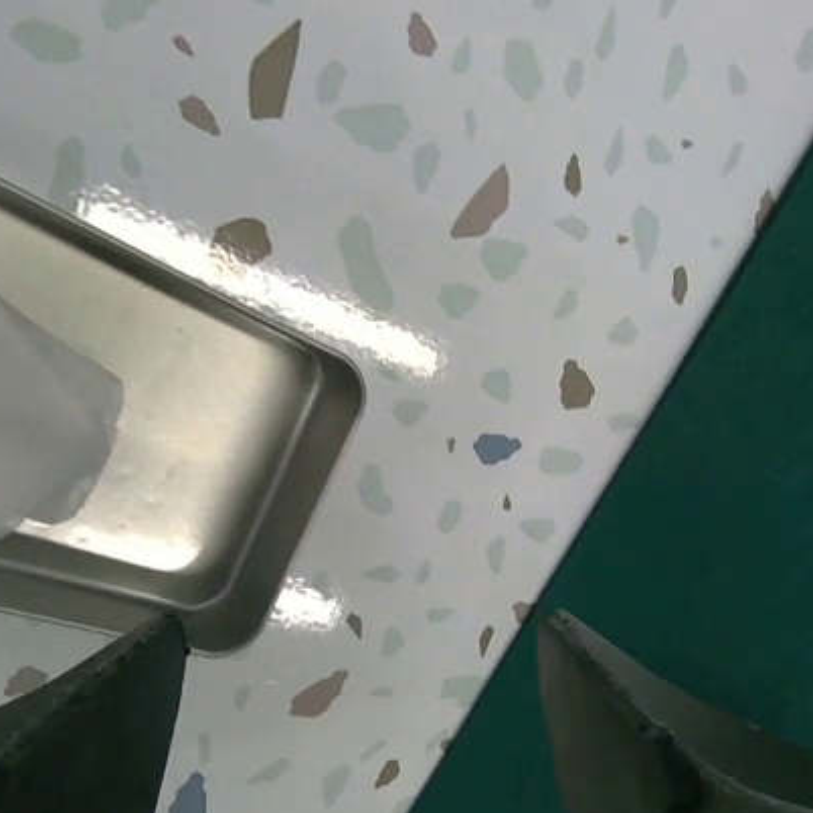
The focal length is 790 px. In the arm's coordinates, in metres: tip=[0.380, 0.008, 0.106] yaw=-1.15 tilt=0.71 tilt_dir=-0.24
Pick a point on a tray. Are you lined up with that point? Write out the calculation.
Tray: pixel (241, 413)
Going straight down, the gripper lands at: (219, 491)
Offset right in the picture ~ 0.008 m
Offset up in the picture ~ 0.022 m
Picture right, in the arm's axes = (cos(yaw), sin(yaw)) = (cos(-1.15), sin(-1.15)) = (0.408, -0.913)
Picture up, in the arm's axes = (-sin(yaw), cos(yaw)) = (0.913, 0.408)
Move = offset right * picture right + offset up * picture up = 0.008 * (0.408, -0.913) + 0.022 * (0.913, 0.408) = (0.023, 0.002) m
New position = tip + move = (0.380, 0.008) + (0.023, 0.002) = (0.403, 0.010) m
Length of the move = sqrt(0.023**2 + 0.002**2) = 0.023 m
Lined up (within 0.02 m)? 0.023 >= 0.02, so no
